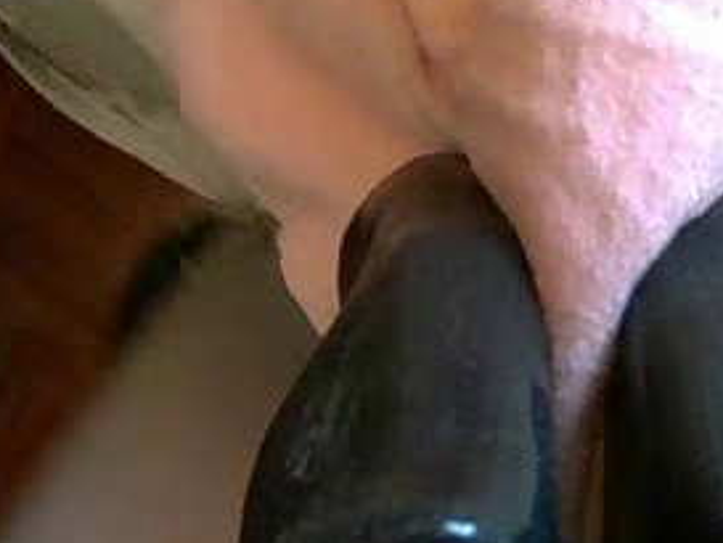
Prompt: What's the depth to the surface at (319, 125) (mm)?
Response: Approximately 109mm

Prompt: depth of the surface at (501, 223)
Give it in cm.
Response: Approximately 6cm

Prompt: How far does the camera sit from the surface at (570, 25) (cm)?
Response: Approximately 6cm

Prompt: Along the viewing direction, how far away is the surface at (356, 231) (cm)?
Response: Approximately 7cm

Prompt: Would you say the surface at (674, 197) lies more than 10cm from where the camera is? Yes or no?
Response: No

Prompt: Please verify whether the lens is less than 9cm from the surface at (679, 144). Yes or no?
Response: Yes

